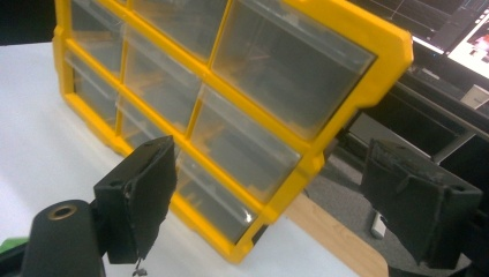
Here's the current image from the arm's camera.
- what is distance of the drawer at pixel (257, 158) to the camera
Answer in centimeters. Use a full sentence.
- The camera sees the drawer at pixel (257, 158) at a depth of 24.5 cm.
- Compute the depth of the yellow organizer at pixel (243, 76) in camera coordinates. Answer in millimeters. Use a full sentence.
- Looking through the camera, the yellow organizer at pixel (243, 76) is about 220 mm away.
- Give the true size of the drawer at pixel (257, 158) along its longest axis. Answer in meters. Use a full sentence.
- In the real world, the longest dimension of the drawer at pixel (257, 158) is about 0.111 m.
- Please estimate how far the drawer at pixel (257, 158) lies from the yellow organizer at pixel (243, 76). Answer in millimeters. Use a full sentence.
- The Euclidean distance from the drawer at pixel (257, 158) to the yellow organizer at pixel (243, 76) measures 79 mm.
